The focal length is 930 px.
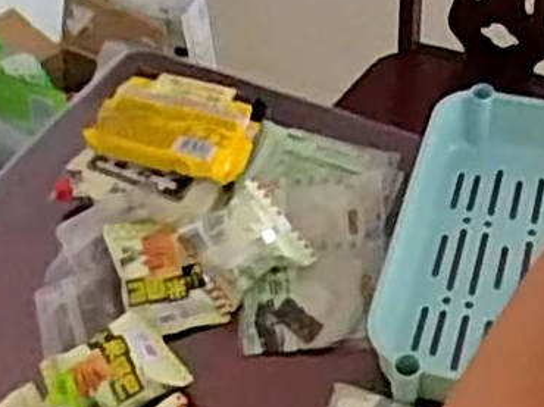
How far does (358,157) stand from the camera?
0.947 meters

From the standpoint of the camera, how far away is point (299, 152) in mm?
936

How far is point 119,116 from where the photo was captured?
926mm

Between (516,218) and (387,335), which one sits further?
(516,218)

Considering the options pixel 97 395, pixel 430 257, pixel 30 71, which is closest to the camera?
pixel 97 395

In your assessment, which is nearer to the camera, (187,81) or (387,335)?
(387,335)

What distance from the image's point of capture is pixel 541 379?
19.00 inches

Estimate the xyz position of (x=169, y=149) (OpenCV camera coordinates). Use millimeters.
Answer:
(-98, -52, 908)

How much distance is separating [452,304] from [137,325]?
0.287 metres

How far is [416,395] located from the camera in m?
0.773

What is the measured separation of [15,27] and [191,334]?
0.946 metres

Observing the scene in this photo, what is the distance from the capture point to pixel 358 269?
0.871 metres

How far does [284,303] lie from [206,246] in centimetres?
8.9

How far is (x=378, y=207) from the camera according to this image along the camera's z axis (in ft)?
2.930

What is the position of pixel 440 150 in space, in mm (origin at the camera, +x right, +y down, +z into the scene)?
(171, -53, 943)

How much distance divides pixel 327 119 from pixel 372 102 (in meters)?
0.505

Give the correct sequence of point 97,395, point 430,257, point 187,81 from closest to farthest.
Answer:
point 97,395
point 430,257
point 187,81

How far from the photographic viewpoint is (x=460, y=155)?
951 millimetres

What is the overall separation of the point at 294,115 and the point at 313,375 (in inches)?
11.80

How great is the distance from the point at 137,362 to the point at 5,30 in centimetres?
95.1

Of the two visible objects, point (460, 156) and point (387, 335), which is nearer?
point (387, 335)

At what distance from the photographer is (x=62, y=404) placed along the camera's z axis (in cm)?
76.3

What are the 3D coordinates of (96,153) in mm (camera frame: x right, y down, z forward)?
(-174, -49, 940)
